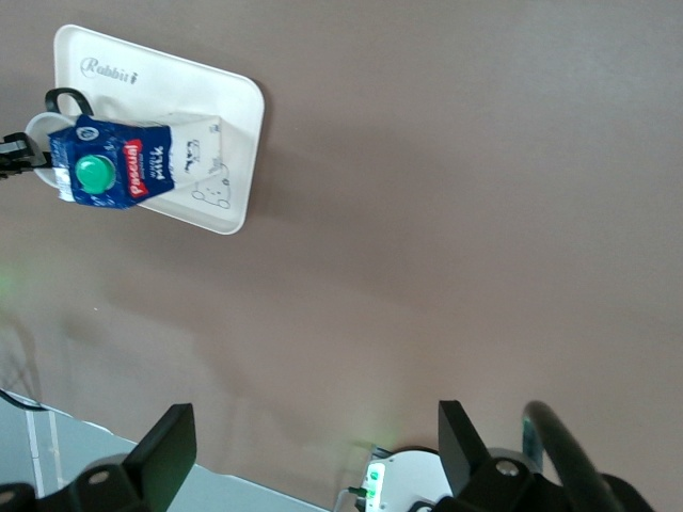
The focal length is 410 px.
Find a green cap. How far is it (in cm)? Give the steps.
Location: (96, 175)
Endpoints: (76, 174), (114, 174)
Size in pixels = 114 - 76 = 38 px
Real size ≈ 3.4 cm
Distance from the camera = focal length · real size / size in pixels = 410 · 3.4 / 38 = 36.7 cm
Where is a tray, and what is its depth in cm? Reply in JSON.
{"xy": [129, 80], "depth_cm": 55.6}
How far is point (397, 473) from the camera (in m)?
0.67
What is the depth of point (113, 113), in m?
0.58
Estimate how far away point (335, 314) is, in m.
0.62
